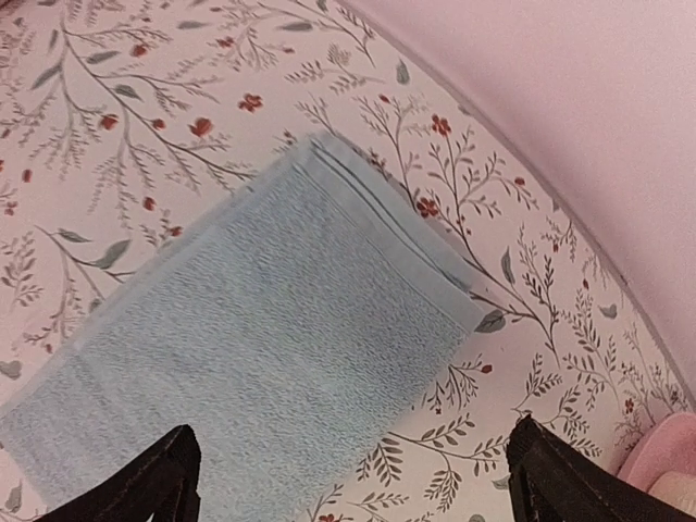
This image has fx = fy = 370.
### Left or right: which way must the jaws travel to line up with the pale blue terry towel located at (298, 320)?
left

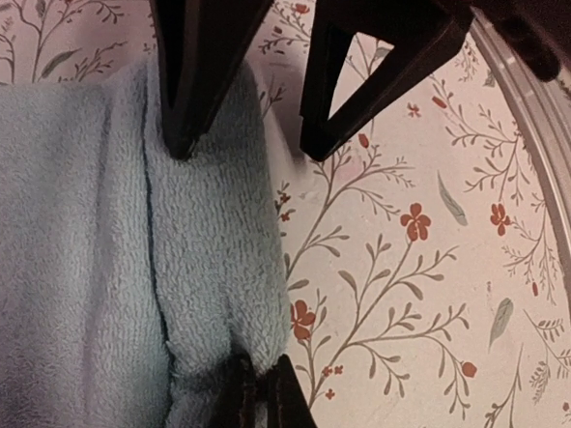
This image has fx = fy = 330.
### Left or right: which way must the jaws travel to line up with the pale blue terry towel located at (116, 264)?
left

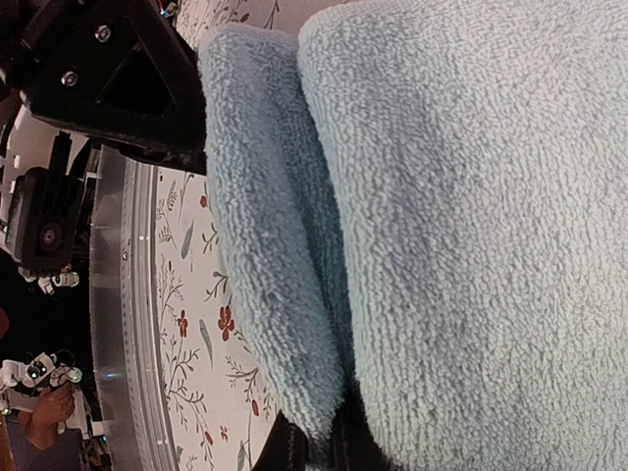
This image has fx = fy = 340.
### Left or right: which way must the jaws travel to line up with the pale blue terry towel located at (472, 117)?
right

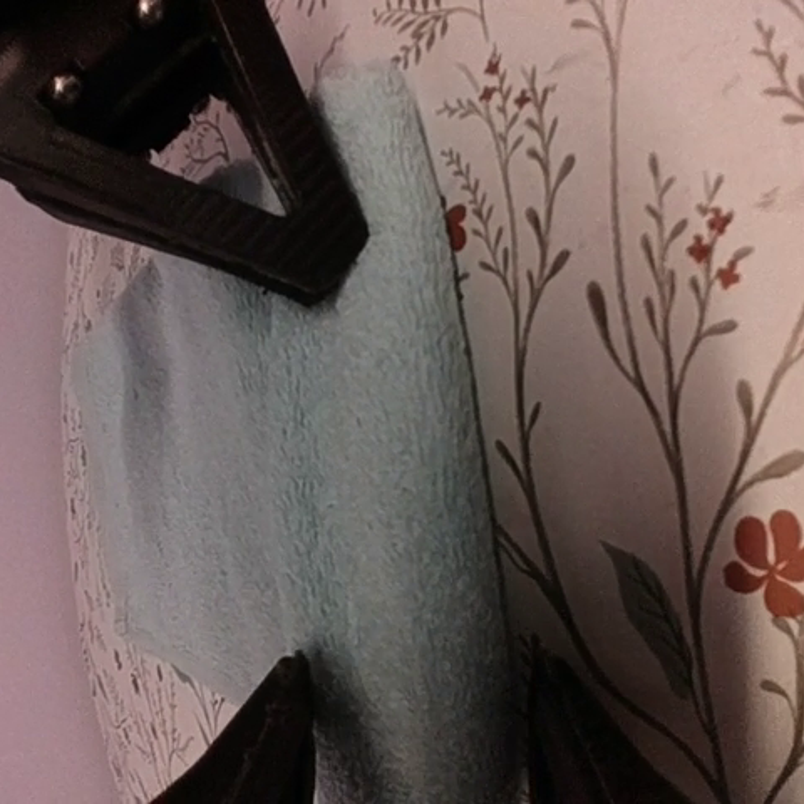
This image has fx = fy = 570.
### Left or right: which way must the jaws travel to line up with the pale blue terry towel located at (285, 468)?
left

